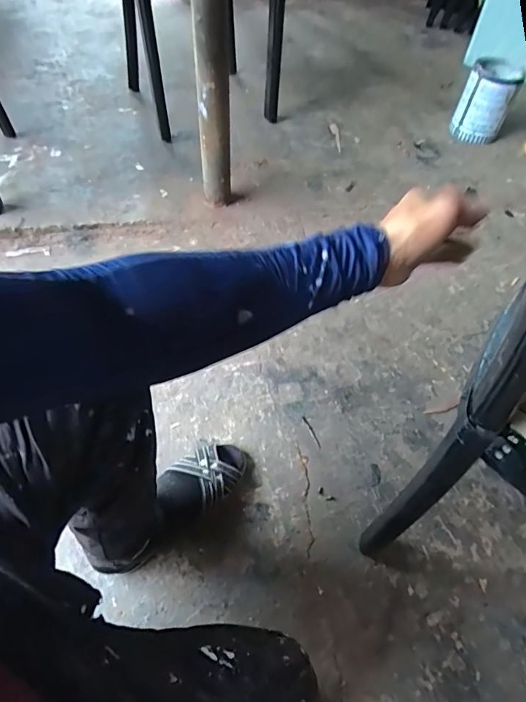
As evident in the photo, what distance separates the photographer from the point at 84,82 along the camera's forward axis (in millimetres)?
1529

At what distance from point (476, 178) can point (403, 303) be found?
60.4cm

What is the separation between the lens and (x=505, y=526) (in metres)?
0.715

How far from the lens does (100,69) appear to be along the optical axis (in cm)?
156.1

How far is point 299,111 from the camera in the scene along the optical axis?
1.474 m

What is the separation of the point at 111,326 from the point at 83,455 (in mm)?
157

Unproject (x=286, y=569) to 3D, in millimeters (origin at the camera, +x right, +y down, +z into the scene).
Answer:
(37, 340, 670)

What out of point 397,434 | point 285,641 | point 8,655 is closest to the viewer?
point 8,655

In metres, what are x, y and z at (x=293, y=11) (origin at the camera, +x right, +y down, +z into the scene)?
(0.143, -1.559, 1.970)

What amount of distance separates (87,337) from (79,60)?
1834 millimetres

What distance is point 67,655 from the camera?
36.6 centimetres

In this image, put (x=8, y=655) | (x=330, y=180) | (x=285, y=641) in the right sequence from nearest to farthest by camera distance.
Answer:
(x=8, y=655) < (x=285, y=641) < (x=330, y=180)

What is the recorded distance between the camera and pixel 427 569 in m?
0.672

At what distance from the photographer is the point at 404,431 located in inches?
31.83

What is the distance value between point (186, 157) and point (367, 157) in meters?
0.571

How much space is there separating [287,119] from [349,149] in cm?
23.1

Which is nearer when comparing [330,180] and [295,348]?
[295,348]

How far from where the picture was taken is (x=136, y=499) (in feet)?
1.663

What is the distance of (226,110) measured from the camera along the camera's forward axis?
0.967 m

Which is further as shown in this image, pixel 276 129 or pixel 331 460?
pixel 276 129

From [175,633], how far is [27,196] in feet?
3.686

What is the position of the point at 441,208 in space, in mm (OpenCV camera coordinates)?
(156, -125, 373)

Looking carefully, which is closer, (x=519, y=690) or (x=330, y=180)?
(x=519, y=690)
